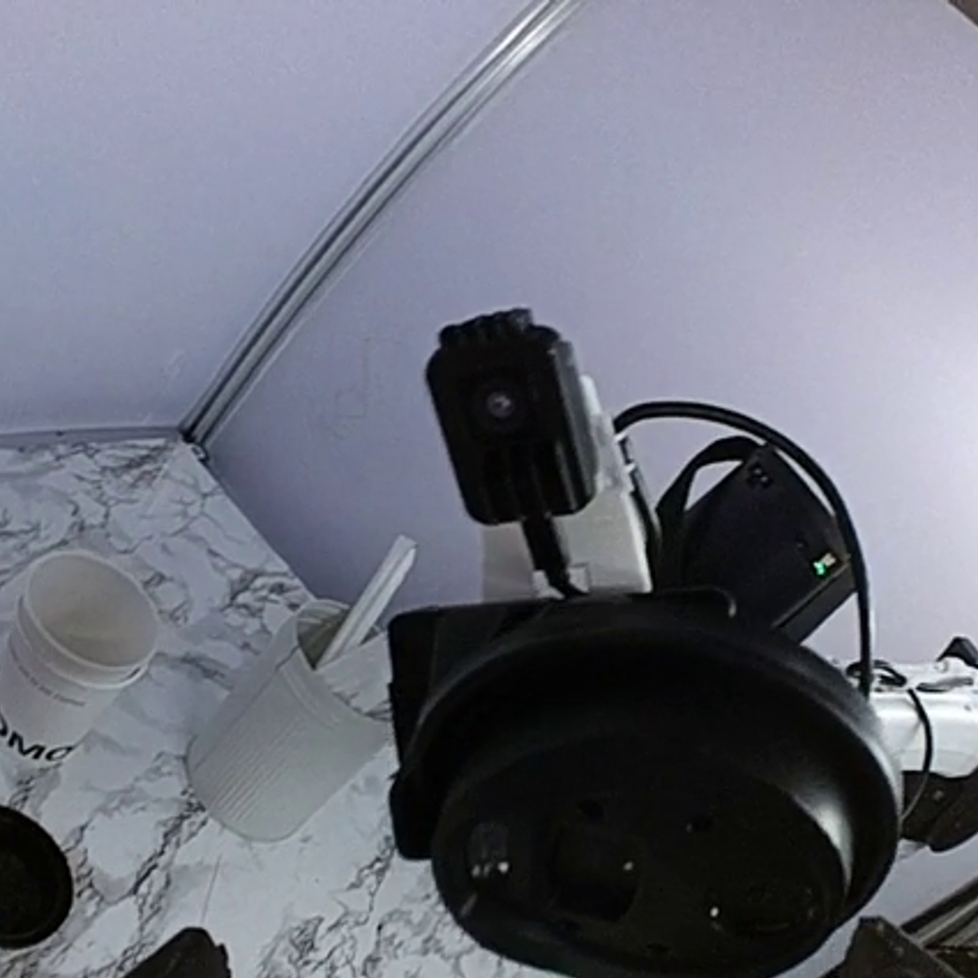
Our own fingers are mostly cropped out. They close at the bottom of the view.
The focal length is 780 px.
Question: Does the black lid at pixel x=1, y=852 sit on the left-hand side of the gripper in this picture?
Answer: Yes.

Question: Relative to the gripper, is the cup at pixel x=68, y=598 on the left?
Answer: Yes.

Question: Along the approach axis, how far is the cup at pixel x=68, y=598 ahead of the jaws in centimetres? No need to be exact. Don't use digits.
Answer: Thirty-one centimetres.

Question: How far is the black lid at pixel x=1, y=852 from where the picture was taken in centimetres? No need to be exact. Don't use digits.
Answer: Thirty-six centimetres.

